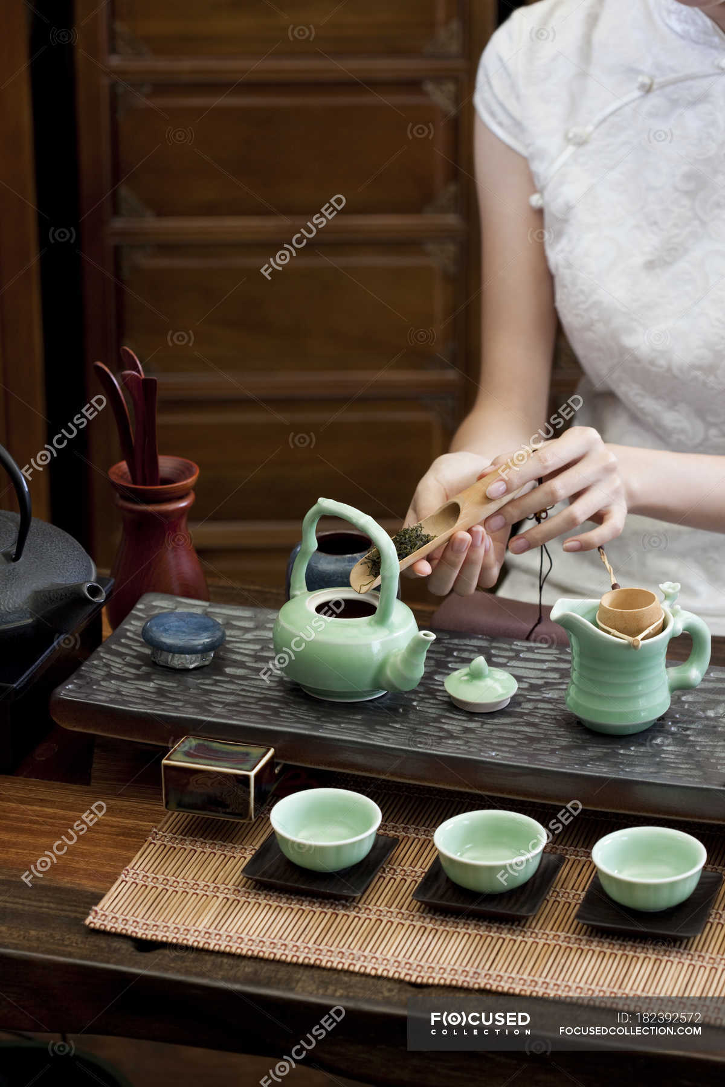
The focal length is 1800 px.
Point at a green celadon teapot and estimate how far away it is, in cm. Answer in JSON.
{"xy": [349, 624], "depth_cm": 121.6}
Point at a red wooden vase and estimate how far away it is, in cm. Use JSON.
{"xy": [156, 538], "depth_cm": 136.9}
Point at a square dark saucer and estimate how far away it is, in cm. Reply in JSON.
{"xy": [316, 881], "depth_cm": 110.0}
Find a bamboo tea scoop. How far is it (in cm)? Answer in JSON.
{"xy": [441, 525], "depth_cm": 132.7}
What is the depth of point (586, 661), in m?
1.179
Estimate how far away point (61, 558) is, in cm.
130.6
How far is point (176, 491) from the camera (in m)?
1.350
